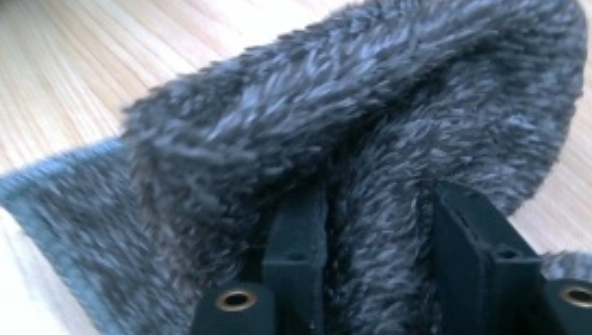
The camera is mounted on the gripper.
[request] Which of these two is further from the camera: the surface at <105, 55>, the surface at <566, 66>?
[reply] surface at <105, 55>
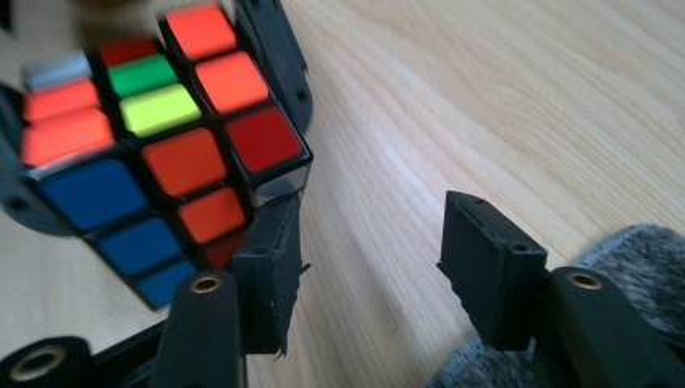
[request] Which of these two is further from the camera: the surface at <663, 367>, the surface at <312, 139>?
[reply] surface at <312, 139>
